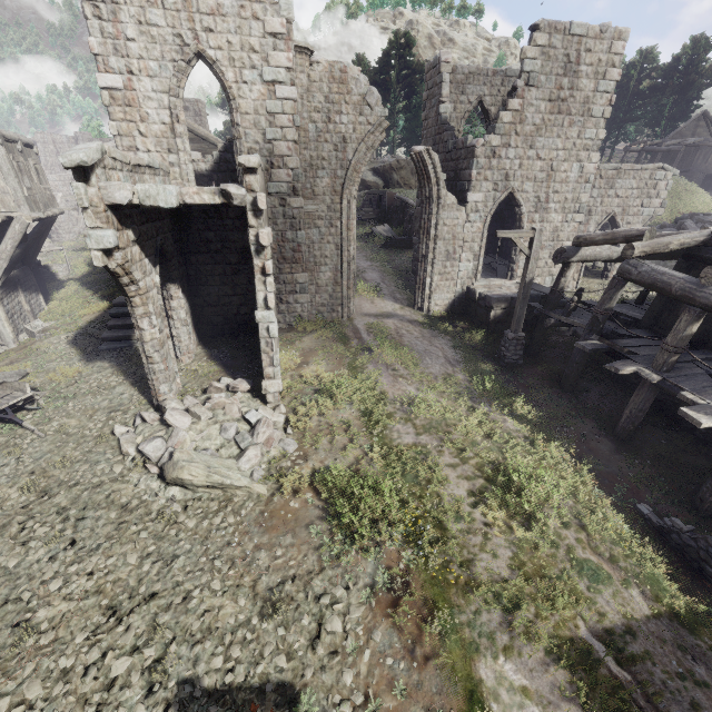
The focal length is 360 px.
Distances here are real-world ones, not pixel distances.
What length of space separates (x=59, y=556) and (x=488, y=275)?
752 inches

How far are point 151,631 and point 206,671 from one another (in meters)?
1.20

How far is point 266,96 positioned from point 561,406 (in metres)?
14.0

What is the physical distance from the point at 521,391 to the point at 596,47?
13.9 meters

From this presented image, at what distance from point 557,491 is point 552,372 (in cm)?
563

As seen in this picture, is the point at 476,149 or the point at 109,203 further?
the point at 476,149

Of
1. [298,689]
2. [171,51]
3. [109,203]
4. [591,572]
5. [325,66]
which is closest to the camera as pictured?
[298,689]

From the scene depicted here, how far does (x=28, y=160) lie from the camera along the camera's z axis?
51.1 ft

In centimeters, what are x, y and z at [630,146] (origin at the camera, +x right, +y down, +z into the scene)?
(3423, -2618, 4444)

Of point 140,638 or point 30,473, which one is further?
point 30,473

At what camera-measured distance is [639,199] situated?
719 inches

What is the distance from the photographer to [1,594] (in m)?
6.34

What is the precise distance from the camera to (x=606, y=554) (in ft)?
22.9

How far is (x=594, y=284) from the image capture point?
64.7 feet

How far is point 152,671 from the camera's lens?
17.5 ft

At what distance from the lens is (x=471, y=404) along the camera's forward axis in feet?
35.7

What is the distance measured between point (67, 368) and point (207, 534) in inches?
390

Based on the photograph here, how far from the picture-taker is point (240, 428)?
9484 mm

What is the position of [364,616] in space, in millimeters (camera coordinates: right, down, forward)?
(142, 4443, 6062)

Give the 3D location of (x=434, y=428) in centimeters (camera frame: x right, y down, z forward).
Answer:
(220, 205, 999)

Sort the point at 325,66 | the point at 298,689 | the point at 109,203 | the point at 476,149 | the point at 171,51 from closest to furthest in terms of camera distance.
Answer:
the point at 298,689, the point at 109,203, the point at 171,51, the point at 325,66, the point at 476,149

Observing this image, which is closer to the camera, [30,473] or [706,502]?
[706,502]

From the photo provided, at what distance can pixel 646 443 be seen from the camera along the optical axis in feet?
32.4
